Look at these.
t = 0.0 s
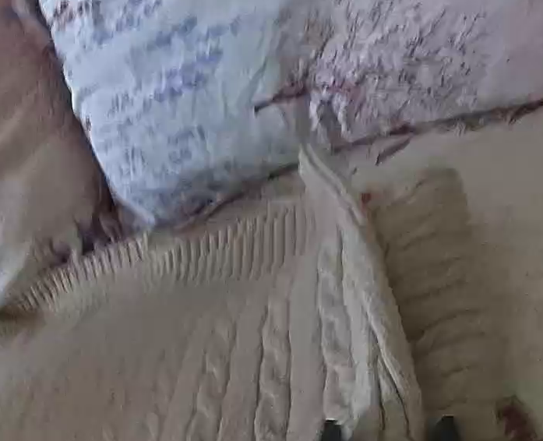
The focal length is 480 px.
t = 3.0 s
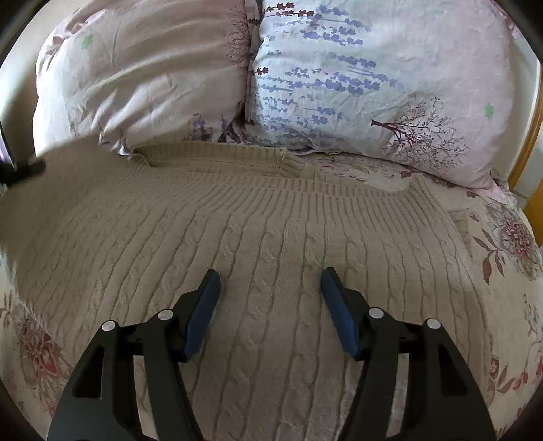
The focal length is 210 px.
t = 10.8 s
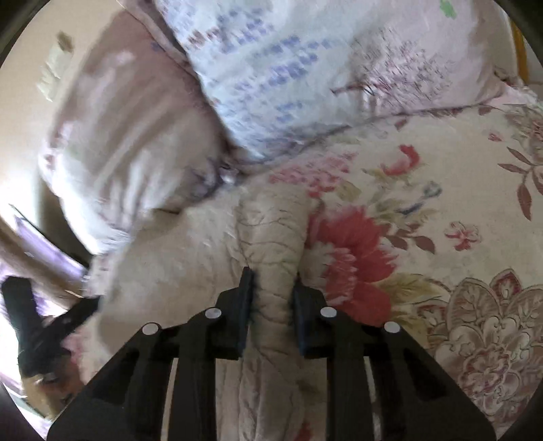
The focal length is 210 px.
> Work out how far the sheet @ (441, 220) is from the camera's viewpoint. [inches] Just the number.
4.6
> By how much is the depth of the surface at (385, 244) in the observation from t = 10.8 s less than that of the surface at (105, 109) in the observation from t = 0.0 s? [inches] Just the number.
7.2
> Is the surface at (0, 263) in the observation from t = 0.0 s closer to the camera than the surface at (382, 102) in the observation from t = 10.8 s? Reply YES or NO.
NO
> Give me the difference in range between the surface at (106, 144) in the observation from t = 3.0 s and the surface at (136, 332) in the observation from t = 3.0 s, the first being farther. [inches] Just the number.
5.7
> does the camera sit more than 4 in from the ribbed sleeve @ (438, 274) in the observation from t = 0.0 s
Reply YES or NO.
YES
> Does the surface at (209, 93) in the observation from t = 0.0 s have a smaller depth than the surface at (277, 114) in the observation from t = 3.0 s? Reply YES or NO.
NO
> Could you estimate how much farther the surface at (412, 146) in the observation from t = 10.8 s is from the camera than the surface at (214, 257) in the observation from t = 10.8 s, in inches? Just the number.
0.9
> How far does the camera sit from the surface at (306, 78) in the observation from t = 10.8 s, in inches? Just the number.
6.4
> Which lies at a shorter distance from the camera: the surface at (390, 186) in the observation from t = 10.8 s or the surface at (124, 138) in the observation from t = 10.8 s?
surface at (390, 186) in the observation from t = 10.8 s
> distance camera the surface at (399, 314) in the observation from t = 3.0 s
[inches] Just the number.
3.6
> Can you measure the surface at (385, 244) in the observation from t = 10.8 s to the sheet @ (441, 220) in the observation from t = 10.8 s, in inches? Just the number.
2.0
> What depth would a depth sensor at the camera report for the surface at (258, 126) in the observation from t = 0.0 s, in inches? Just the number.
11.6
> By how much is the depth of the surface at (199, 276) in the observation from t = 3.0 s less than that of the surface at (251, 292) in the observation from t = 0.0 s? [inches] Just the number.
4.8
